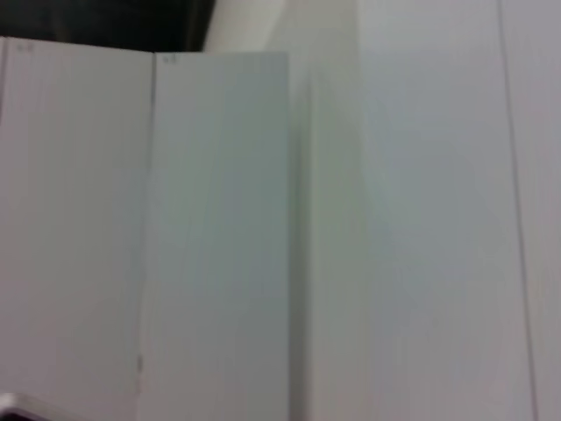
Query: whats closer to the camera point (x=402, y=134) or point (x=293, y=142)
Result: point (x=402, y=134)
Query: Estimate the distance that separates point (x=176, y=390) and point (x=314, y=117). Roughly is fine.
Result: 0.7 m
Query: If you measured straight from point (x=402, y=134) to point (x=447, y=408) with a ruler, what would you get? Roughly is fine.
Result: 0.4 m
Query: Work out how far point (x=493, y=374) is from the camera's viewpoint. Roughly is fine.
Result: 0.6 m
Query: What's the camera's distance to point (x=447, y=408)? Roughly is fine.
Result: 0.7 m
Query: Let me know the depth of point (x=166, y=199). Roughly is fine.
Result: 1.3 m
